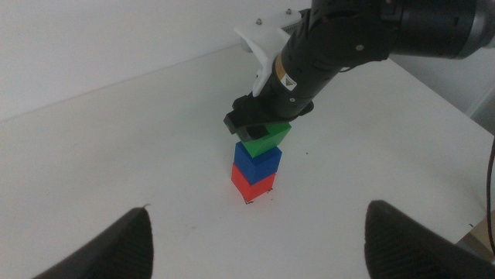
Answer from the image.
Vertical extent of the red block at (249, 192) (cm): 5
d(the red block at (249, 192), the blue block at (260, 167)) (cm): 7
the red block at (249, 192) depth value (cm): 55
